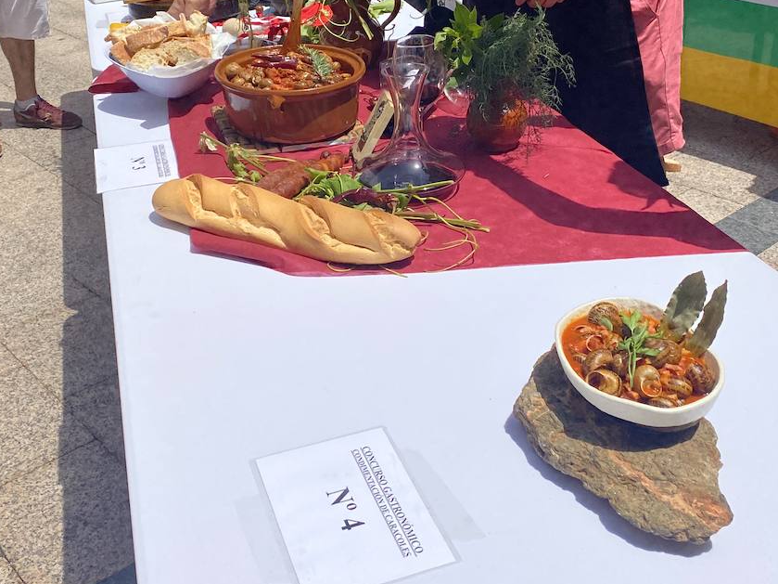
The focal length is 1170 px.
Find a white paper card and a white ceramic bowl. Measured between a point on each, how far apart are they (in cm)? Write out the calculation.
White paper card: pixel (351, 515), depth ≈ 117.3 cm
White ceramic bowl: pixel (628, 405), depth ≈ 117.2 cm
Gap in the image plane ≈ 29.9 cm
Depth gap = 117.3 − 117.2 = 0.1 cm
Total distance = √(gap in the image plane² + depth gap²) = √(29.9² + 0.1²) = 29.9 cm
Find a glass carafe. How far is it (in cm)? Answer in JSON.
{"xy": [411, 136], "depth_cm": 180.9}
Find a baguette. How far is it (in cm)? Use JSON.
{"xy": [286, 222], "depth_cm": 157.7}
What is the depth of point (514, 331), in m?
1.438
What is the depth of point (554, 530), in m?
1.161
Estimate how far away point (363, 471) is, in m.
1.220
